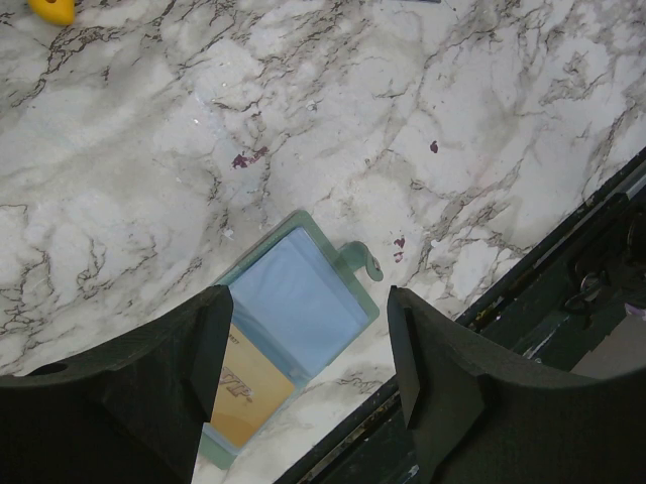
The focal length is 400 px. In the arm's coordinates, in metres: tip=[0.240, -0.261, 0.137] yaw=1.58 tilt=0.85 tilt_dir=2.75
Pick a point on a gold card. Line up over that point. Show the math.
Gold card: at (252, 388)
Going straight down, the gripper lands at: (240, 256)
Offset right in the picture ≈ 0.005 m
Offset up in the picture ≈ -0.089 m
Picture right, in the arm's axes = (cos(yaw), sin(yaw)) = (cos(1.58), sin(1.58)) = (-0.009, 1.000)
Picture up, in the arm's axes = (-sin(yaw), cos(yaw)) = (-1.000, -0.009)
Move = offset right * picture right + offset up * picture up = 0.005 * (-0.009, 1.000) + (-0.089) * (-1.000, -0.009) = (0.089, 0.006) m
Target = tip + move = (0.240, -0.261) + (0.089, 0.006) = (0.329, -0.255) m
Distance to move = sqrt(0.089^2 + 0.006^2) = 0.089 m
Lined up before moving (within 0.02 m)? 0.089 >= 0.02, so no
